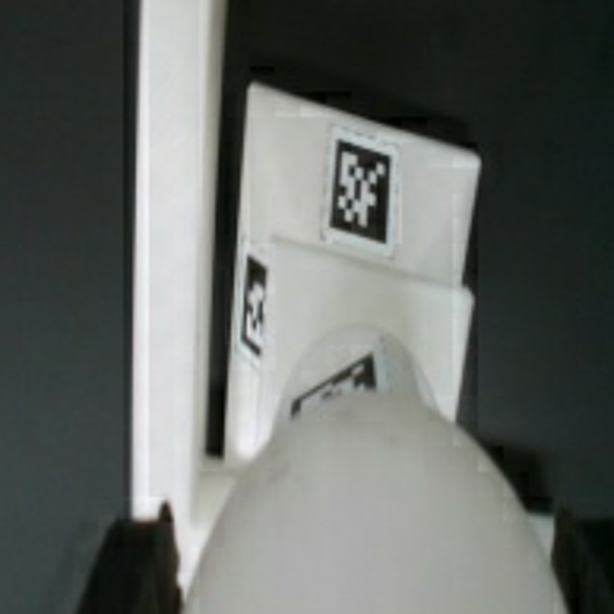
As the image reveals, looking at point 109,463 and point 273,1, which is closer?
point 273,1

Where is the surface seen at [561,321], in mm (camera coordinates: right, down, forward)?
(103, 3, 199)

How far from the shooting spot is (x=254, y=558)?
6.4 cm

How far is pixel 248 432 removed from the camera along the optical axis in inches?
7.65

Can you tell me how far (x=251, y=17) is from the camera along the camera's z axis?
0.588ft

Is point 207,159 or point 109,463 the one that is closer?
point 207,159

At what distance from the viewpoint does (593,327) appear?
20.0cm

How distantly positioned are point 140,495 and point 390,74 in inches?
4.89

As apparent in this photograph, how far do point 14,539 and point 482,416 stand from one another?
0.199 metres

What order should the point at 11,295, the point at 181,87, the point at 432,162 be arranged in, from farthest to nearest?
1. the point at 11,295
2. the point at 432,162
3. the point at 181,87

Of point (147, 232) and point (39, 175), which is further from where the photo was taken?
point (39, 175)

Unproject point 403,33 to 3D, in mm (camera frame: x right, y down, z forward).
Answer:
(35, -56, 179)

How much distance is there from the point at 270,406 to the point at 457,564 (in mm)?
81

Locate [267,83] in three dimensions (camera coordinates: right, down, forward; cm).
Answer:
(-1.4, -4.6, 18.3)

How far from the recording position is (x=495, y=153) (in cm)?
18.7

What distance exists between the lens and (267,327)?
133 millimetres

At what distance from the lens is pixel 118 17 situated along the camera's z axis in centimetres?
18.0

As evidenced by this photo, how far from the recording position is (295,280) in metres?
0.130

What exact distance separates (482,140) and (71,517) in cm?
18.8

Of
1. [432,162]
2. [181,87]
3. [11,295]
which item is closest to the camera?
[181,87]

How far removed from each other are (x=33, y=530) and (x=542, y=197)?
0.727 ft

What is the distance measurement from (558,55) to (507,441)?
0.090m

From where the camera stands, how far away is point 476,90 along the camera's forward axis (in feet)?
0.600
